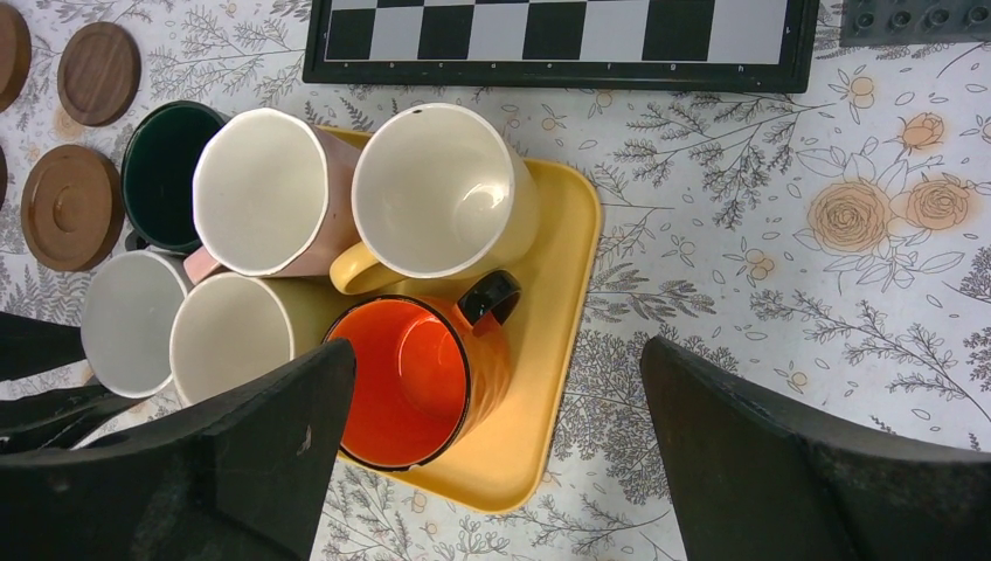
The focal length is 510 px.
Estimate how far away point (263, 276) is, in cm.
24.6
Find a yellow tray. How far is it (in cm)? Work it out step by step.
Pixel: (486, 473)
Opposite edges: (452, 500), (592, 187)
Size in pixels = √((592 - 452)² + (500 - 187)²) = 343 px
True size ≈ 21.5 cm
Distance = focal length · true size / size in pixels = 510 · 21.5 / 343 = 32.0 cm
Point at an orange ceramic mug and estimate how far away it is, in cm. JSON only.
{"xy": [428, 341], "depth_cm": 33.0}
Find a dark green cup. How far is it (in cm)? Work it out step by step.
Pixel: (177, 129)
Opposite edges: (152, 245), (183, 100)
Size in pixels = √((183 - 152)² + (245 - 100)²) = 148 px
True size ≈ 8.8 cm
Distance = focal length · true size / size in pixels = 510 · 8.8 / 148 = 30.3 cm
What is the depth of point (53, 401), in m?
0.279
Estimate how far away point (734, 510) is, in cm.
9.1
